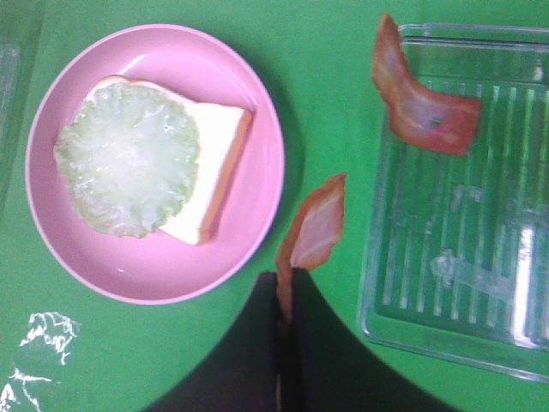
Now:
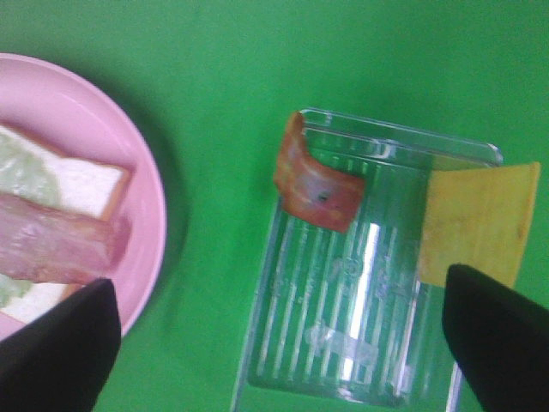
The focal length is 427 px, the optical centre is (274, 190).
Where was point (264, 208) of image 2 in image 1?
[377, 140]
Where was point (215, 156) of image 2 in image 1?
[327, 96]
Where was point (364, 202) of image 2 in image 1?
[484, 128]
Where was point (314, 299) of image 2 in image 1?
[436, 229]
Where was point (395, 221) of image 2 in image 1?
[521, 144]
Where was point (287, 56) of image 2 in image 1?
out of view
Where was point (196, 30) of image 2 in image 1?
out of view
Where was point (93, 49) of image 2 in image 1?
[219, 18]
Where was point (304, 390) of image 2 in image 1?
[433, 322]
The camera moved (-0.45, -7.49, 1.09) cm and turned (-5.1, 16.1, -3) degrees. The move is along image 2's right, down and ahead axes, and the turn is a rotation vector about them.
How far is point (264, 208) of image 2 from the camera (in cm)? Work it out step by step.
Match in image 1: (377, 140)
Lens distortion: small
With the camera's turn undone = (377, 140) rotated by (5.1, -16.1, 3) degrees = (259, 105)
Parallax in y = 105 - 208 = -103 px
Pixels from centre = 105 - 190 = -85 px
Depth = (focal length * move down - pixels from centre * move ahead) / parallax = (427 * (-7.49) - (-85) * 1.09) / (-103) = (-3198.23 - (-92.65)) / (-103) = -3105.58 / (-103) = 30.2 cm
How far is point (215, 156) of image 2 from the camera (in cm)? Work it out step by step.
Match in image 1: (327, 96)
Lens distortion: small
With the camera's turn undone = (327, 96) rotated by (5.1, -16.1, 3) degrees = (212, 54)
Parallax in y = 54 - 156 = -102 px
Pixels from centre = 54 - 190 = -136 px
Depth = (focal length * move down - pixels from centre * move ahead) / parallax = (427 * (-7.49) - (-136) * 1.09) / (-102) = (-3198.23 - (-148.24)) / (-102) = -3049.99 / (-102) = 29.9 cm
